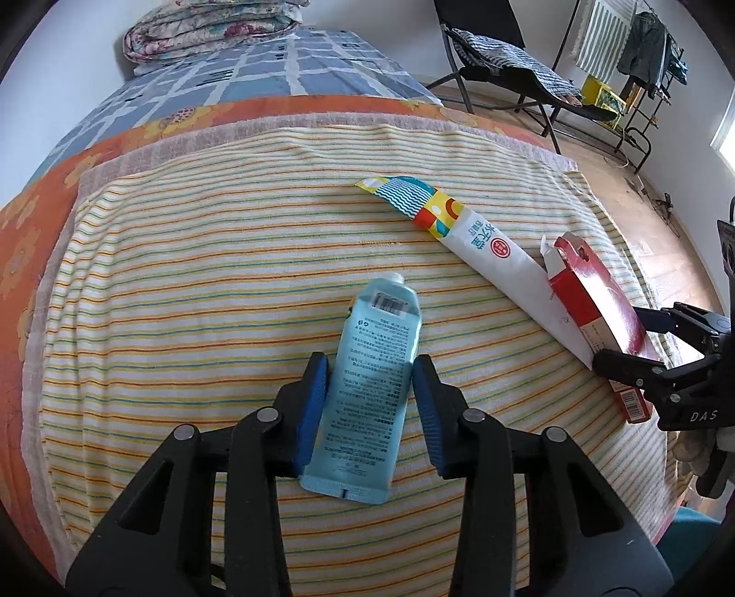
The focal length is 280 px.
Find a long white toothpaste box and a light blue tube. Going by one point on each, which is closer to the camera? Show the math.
Long white toothpaste box: pixel (477, 243), depth ≈ 16.3 cm
Light blue tube: pixel (372, 372), depth ≈ 11.4 cm
Comparison: 11.4 < 16.3
Closer to the camera: light blue tube
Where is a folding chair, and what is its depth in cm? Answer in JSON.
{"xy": [505, 69], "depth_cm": 58.1}
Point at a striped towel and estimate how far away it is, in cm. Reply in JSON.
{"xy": [183, 299], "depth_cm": 12.9}
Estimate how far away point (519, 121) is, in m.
1.27
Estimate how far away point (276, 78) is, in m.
0.41
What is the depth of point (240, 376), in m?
0.12
